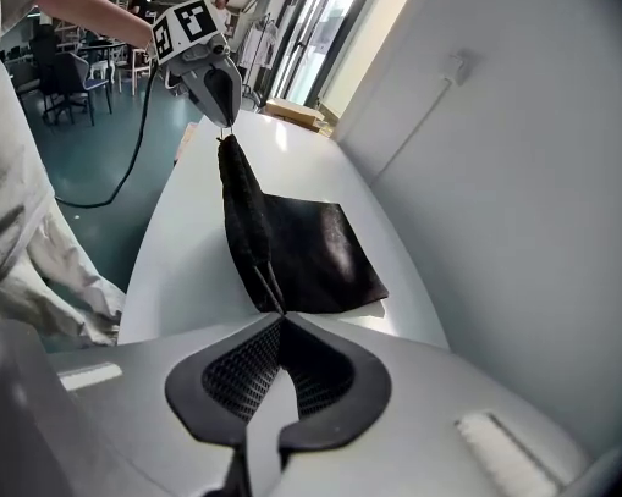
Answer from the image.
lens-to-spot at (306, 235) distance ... 14.0 inches
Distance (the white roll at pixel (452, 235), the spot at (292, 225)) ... not in view
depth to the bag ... 13.5 inches
